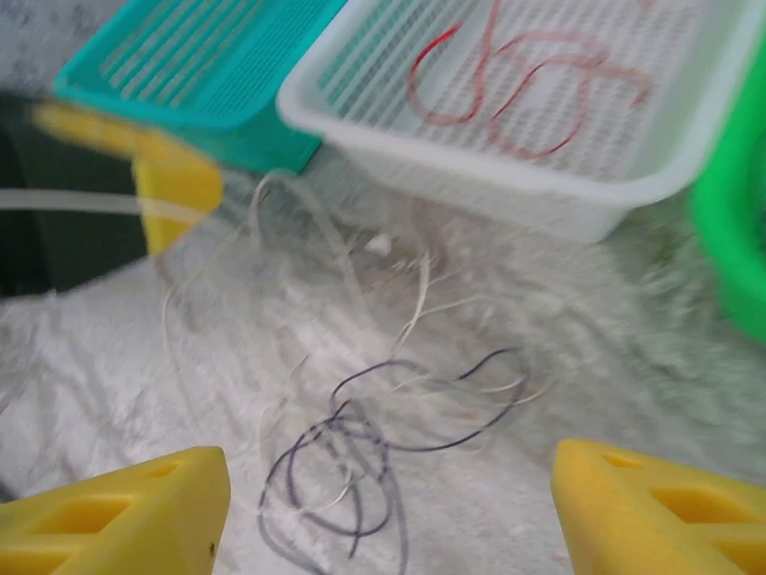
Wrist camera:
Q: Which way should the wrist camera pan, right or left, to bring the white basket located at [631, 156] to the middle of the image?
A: Right.
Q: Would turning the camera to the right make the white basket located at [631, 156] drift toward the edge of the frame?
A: No.
